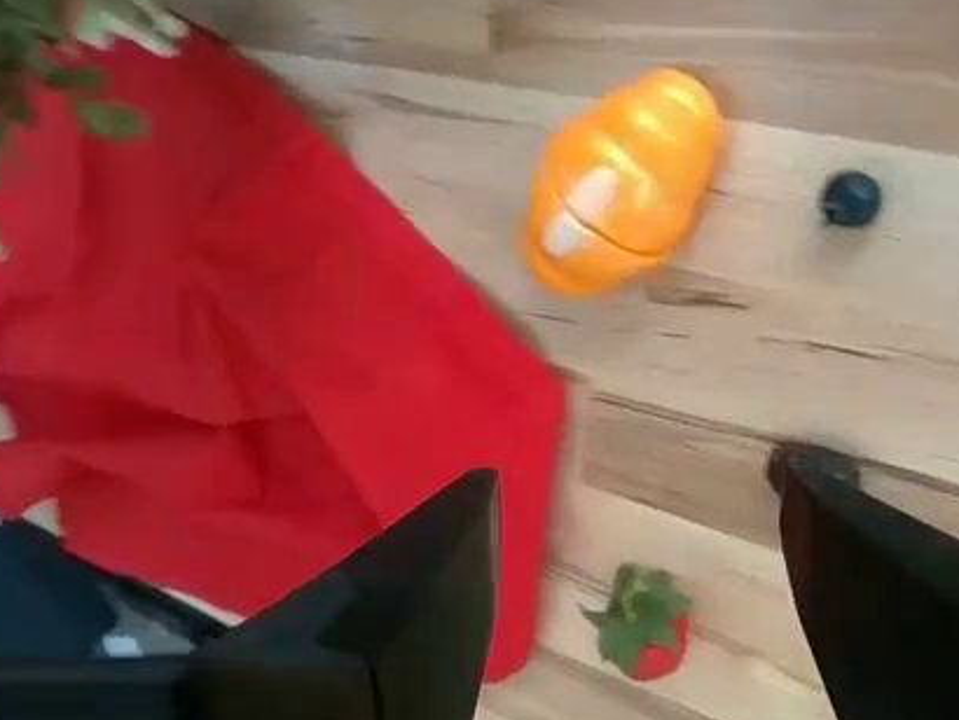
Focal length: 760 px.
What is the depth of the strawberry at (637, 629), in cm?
26.6
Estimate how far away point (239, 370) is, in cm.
30.7
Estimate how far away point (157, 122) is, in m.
0.275
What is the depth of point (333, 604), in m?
0.067
